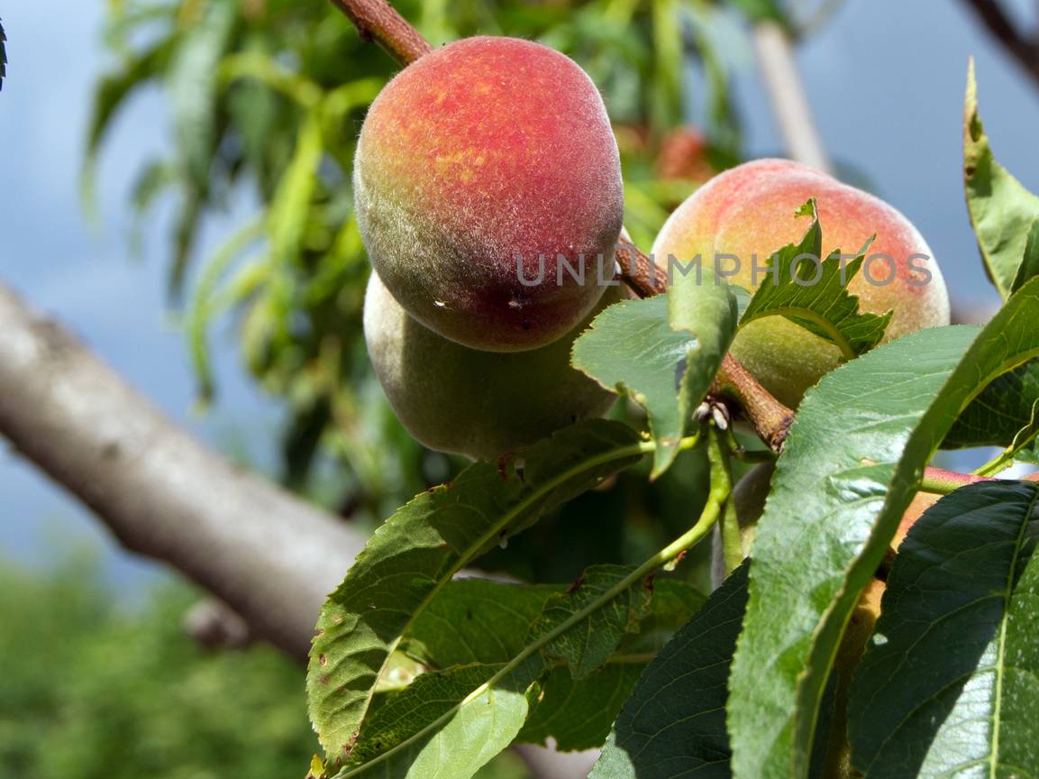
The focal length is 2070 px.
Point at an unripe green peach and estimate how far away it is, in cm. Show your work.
Position in the image: (490, 192)
Edge pixels: (470, 39), (511, 351)
Size in the image = √((511 - 470)² + (351 - 39)²) = 315 px
Actual size ≈ 5.9 cm
Depth = focal length × actual size / size in the image = 2070 × 5.9 / 315 = 38.8 cm
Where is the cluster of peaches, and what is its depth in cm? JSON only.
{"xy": [542, 276], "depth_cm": 38.6}
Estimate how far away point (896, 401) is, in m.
0.345
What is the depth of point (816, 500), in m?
0.339
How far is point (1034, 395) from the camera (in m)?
0.392
